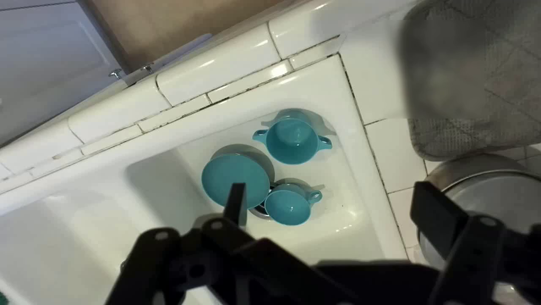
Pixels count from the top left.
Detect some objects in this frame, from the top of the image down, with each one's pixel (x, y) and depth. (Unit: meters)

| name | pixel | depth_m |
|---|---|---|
| white cabinet | [53, 58] | 0.980 |
| gray drying mat | [472, 69] | 0.341 |
| teal cup | [292, 140] | 0.625 |
| teal plate | [218, 176] | 0.683 |
| metal pot lid | [514, 198] | 0.344 |
| teal cup | [287, 204] | 0.711 |
| metal sink drain | [260, 211] | 0.758 |

